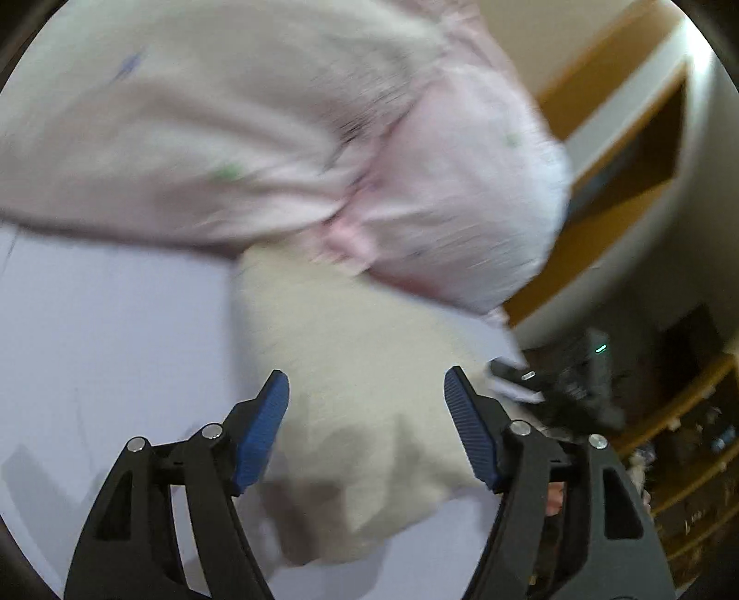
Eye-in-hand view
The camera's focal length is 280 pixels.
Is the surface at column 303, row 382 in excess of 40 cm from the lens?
no
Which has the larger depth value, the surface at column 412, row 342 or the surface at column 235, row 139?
the surface at column 412, row 342
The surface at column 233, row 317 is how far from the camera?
14.5 cm
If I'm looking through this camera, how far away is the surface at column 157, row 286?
12.2 cm
